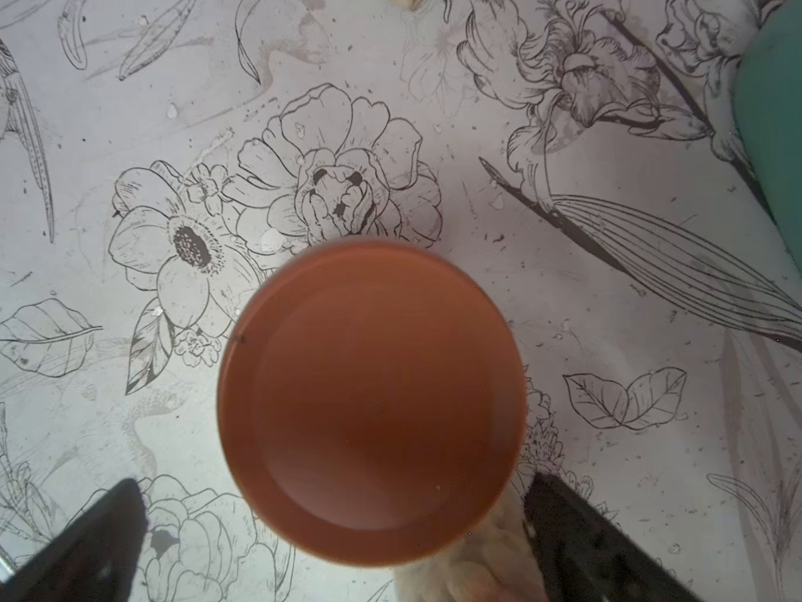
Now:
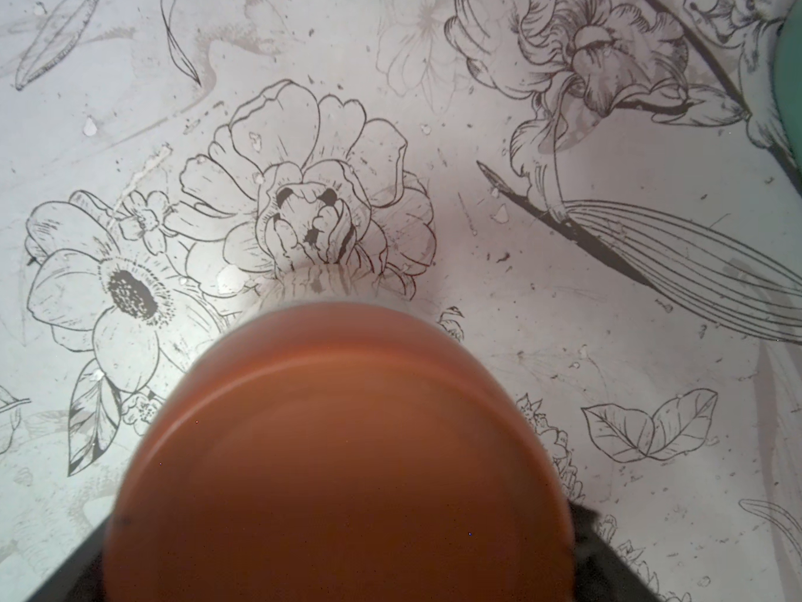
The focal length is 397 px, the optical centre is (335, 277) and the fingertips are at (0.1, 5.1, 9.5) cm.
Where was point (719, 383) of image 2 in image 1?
[688, 363]
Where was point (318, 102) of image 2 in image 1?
[352, 102]
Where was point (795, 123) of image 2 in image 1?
[751, 140]
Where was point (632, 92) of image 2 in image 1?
[611, 108]
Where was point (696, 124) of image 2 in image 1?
[666, 137]
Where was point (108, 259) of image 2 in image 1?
[175, 217]
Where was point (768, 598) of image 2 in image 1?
[736, 572]
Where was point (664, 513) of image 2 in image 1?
[637, 479]
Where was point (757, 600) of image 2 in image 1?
[725, 573]
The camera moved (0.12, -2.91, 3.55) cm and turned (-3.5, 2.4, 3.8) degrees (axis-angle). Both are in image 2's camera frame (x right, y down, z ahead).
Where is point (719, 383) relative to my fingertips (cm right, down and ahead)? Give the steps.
In image 1: (688, 363)
Lens distortion: small
With the camera's turn undone = (688, 363) rotated by (3.5, -2.4, -3.8) degrees = (660, 313)
Disparity in y = 313 − 383 = -70 px
Pixels from centre = 313 − 277 = 36 px
Depth = (focal length × move down − pixels from centre × move ahead) / disparity = (397 × (-2.91) − 36 × 3.55) / (-70) = (-1155.27 − 127.8) / (-70) = -1283.07 / (-70) = 18.3 cm
Right of the camera ≈ 17.8 cm
Down from the camera ≈ 4.6 cm
From the fingertips = (right, down, depth) − fingertips = (17.8, 4.6, 18.3) − (0.1, 5.1, 9.5) = (17.7, -0.5, 8.8) cm
Between the fingers? no
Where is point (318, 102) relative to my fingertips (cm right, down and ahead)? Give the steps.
In image 1: (352, 102)
Lens distortion: small, but non-square pixels can throw off triangulation
Depth ≈ 16.4 cm
Right of the camera ≈ -0.7 cm
Down from the camera ≈ -6.7 cm
From the fingertips = (right, down, depth) − fingertips = (-0.7, -6.7, 16.4) − (0.1, 5.1, 9.5) = (-0.8, -11.8, 6.9) cm
Between the fingers? no
